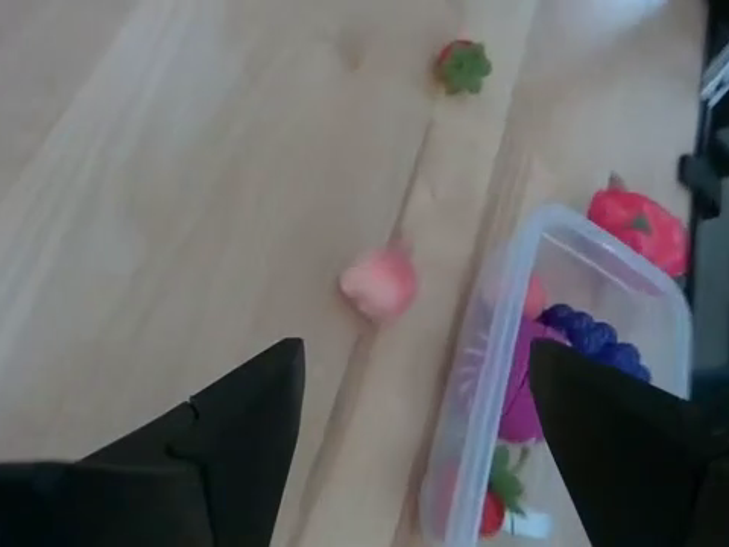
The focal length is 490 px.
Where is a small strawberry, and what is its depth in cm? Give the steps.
Pixel: (465, 67)
Edge pixels: (435, 66), (491, 66)
Span in pixels = 491 − 435 = 56 px
Real span ≈ 3.2 cm
Distance from the camera = focal length × real span / span in pixels = 490 × 3.2 / 56 = 28.0 cm
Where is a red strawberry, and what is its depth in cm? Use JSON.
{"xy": [495, 509], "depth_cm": 20.2}
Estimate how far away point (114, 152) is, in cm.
18.2
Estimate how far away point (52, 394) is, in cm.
16.0
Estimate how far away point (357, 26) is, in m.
0.249
